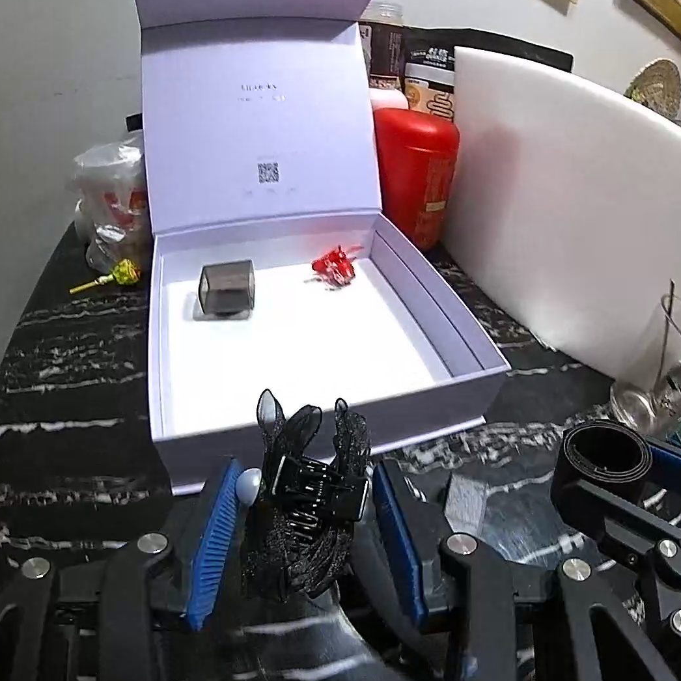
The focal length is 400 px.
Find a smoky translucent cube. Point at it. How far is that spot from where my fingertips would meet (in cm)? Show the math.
Where the fingertips would meet: pixel (301, 468), depth ≈ 13.1 cm
Smoky translucent cube: pixel (228, 289), depth ≈ 32.0 cm
Ahead = object depth − fingertip depth = 32.0 − 13.1 = 18.9 cm
Right of the fingertips ≈ -6.0 cm
Down from the fingertips ≈ -9.6 cm
Straight-line distance = √(ahead² + right² + down²) = √(18.9² + (-6.0)² + (-9.6)²) = 22.0 cm
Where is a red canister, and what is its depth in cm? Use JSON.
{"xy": [418, 175], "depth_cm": 35.7}
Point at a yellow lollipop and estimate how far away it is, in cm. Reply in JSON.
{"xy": [112, 276], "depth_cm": 36.6}
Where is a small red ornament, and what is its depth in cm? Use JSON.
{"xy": [334, 266], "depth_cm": 37.0}
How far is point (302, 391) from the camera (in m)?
0.288
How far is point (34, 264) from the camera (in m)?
0.548
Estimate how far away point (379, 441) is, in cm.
25.2
